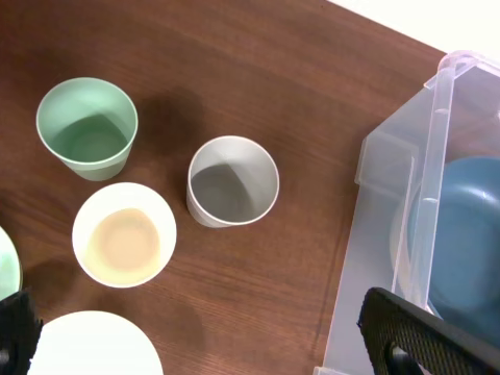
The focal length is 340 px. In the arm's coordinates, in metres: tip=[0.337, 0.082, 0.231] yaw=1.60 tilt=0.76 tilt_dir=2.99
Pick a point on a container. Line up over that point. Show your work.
Container: at (467, 118)
Going straight down, the gripper lands at: (156, 295)
Gap right in the image ~ 0.308 m
Gap up in the image ~ 0.178 m
Image right, in the arm's axes = (cos(yaw), sin(yaw)) = (cos(1.60), sin(1.60)) = (-0.029, 1.000)
Image up, in the arm's axes = (-sin(yaw), cos(yaw)) = (-1.000, -0.029)
Move = gap right * image right + gap up * image up = 0.308 * (-0.029, 1.000) + 0.178 * (-1.000, -0.029) = (-0.187, 0.303) m
Target = tip + move = (0.337, 0.082) + (-0.187, 0.303) = (0.150, 0.385) m
Distance to move = sqrt((-0.187)**2 + 0.303**2) = 0.356 m
Lined up before moving (within 0.02 m)? 0.356 >= 0.02, so no
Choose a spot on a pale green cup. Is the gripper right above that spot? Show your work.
Pale green cup: at (88, 113)
Going straight down, the gripper lands at: (156, 295)
Gap right in the image ~ -0.074 m
Gap up in the image ~ 0.163 m
Image right, in the arm's axes = (cos(yaw), sin(yaw)) = (cos(1.60), sin(1.60)) = (-0.029, 1.000)
Image up, in the arm's axes = (-sin(yaw), cos(yaw)) = (-1.000, -0.029)
Move = gap right * image right + gap up * image up = -0.074 * (-0.029, 1.000) + 0.163 * (-1.000, -0.029) = (-0.161, -0.079) m
Target = tip + move = (0.337, 0.082) + (-0.161, -0.079) = (0.176, 0.003) m
Distance to move = sqrt((-0.161)**2 + (-0.079)**2) = 0.179 m
Lined up (within 0.02 m)? 0.179 >= 0.02, so no
